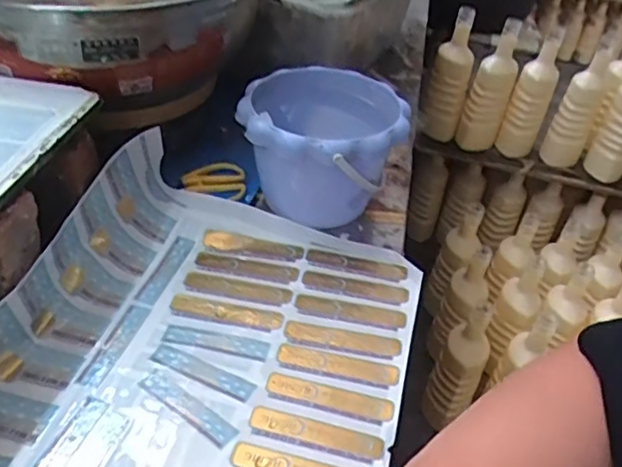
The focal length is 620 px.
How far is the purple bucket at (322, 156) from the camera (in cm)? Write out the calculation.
Opposite edges: (235, 116), (410, 116)
Physical span ≈ 16.7 cm
Span in pixels = 410 - 235 = 175 px
Distance = focal length × physical span / span in pixels = 620 × 16.7 / 175 = 59.2 cm
